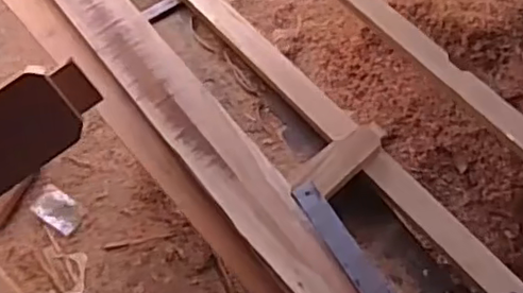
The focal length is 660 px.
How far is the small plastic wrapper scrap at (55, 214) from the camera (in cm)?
162.1
